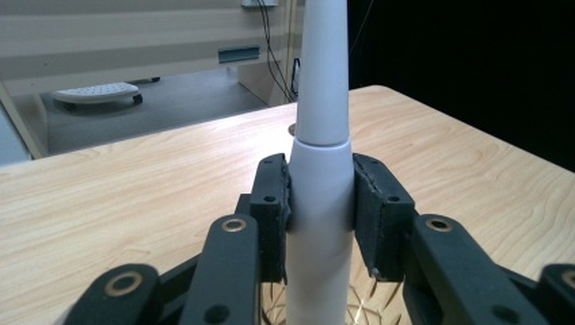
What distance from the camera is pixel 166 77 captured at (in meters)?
1.945

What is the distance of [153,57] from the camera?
1174mm

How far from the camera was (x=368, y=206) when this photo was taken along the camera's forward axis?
0.281 feet

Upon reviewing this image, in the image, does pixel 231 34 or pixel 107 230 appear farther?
pixel 231 34

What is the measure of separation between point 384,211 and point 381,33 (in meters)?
1.364

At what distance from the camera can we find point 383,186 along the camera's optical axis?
8.3cm

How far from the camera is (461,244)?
0.063 m

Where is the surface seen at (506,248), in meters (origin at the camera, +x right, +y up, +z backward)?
(0.201, -0.079, -0.268)

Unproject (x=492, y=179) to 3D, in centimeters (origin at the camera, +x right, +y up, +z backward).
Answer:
(24.7, -2.0, -35.2)

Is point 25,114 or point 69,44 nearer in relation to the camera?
point 69,44

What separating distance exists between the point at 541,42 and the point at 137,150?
1.047 m

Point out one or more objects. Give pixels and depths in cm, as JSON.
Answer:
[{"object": "white electric toothbrush", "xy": [320, 203], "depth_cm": 9.3}]

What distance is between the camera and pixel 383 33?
4.149 feet

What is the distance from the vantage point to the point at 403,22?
1165mm

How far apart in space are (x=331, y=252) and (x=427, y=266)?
0.039m

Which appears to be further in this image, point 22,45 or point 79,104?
point 79,104

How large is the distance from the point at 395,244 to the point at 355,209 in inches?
0.85

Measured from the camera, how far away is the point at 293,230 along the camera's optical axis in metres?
0.100
